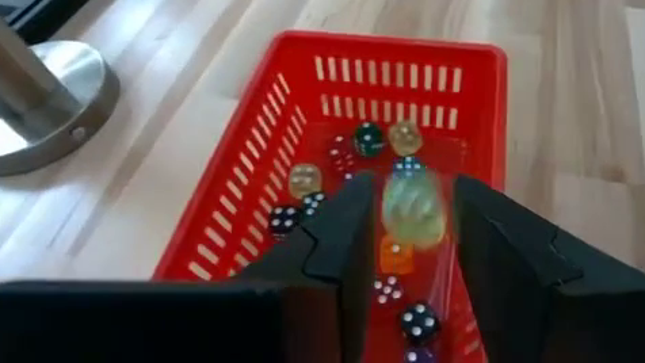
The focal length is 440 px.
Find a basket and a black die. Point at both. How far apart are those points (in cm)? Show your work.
Basket: at (334, 80), depth ≈ 23.1 cm
Black die: at (420, 324), depth ≈ 17.4 cm
Gap across the image ≈ 11.0 cm
Depth gap = 23.1 − 17.4 = 5.7 cm
Distance = √(gap across the image² + depth gap²) = √(11.0² + 5.7²) = 12.4 cm
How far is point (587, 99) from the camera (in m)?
0.250
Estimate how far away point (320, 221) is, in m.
0.078
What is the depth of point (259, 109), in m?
0.204
